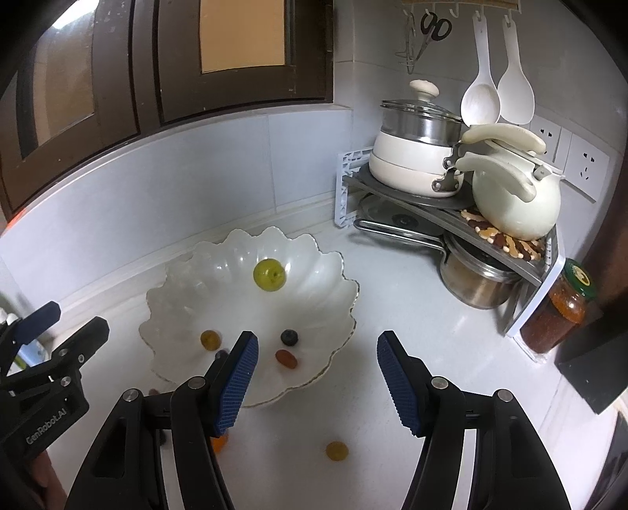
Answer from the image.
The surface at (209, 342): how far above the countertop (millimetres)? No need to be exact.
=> 28 mm
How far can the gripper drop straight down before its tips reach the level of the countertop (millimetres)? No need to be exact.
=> 166 mm
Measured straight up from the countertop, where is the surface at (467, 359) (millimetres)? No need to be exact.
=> 0 mm
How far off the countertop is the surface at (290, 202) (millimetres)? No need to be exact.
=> 63 mm
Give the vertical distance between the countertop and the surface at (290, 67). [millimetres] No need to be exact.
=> 342 mm
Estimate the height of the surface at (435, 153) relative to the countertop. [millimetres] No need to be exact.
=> 208 mm
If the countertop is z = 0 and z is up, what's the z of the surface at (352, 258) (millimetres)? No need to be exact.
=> 0 mm
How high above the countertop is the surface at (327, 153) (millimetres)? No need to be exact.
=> 154 mm
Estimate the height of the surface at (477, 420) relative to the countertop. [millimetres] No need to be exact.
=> 201 mm
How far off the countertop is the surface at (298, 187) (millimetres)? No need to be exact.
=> 92 mm
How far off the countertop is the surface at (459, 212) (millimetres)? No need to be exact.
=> 129 mm
